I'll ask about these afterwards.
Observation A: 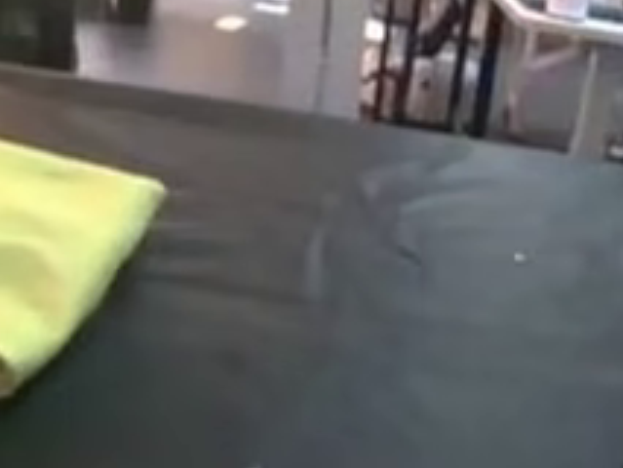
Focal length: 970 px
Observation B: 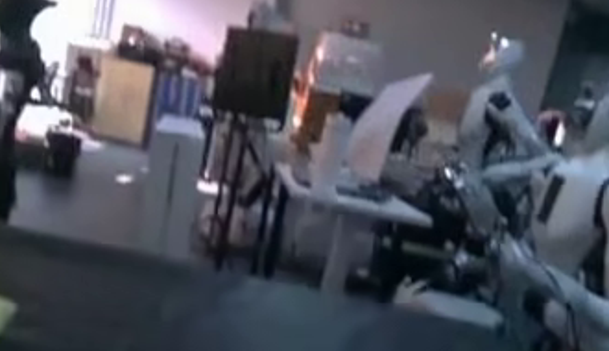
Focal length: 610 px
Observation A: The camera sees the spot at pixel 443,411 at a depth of 36.2 centimetres.
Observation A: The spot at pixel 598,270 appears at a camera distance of 51.4 centimetres.
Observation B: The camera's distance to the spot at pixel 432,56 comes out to 529.4 centimetres.
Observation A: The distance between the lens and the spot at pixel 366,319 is 43.0 centimetres.
